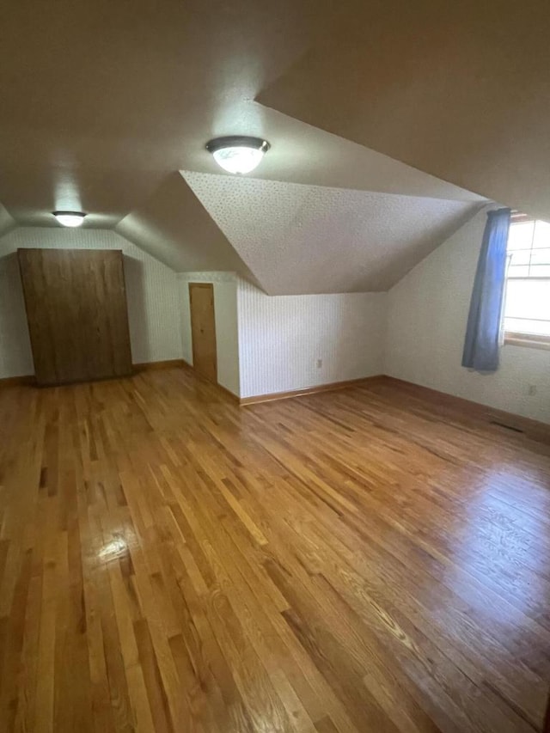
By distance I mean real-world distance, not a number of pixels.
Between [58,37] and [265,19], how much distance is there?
0.60 metres

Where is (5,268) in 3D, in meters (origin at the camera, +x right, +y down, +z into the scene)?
(-3.57, -1.30, 4.96)

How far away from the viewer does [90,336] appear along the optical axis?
17.3ft

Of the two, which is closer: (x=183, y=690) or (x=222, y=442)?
(x=183, y=690)

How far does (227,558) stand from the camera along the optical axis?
2.01m

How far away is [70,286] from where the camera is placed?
16.6 ft

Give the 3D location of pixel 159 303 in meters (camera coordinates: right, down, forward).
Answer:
(-1.87, -1.01, 6.05)

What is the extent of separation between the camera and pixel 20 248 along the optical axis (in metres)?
4.79

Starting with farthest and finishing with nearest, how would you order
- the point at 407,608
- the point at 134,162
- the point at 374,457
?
the point at 374,457 → the point at 134,162 → the point at 407,608

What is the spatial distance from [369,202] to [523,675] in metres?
3.13

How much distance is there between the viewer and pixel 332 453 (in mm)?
3236

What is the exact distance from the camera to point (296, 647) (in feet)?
5.01

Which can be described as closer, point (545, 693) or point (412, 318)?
point (545, 693)

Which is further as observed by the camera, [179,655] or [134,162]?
[134,162]

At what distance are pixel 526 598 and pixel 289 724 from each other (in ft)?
4.06

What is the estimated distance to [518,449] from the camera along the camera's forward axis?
128 inches

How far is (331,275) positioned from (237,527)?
3005 mm

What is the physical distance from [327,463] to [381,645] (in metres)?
1.57

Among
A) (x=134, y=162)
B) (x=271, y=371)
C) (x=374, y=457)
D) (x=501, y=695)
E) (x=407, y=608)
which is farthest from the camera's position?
(x=271, y=371)

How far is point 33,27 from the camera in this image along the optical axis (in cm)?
102

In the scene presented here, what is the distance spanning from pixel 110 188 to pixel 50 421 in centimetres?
245

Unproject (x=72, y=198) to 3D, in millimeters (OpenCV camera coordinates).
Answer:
(-1767, -1471, 3270)

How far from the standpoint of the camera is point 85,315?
17.1 ft
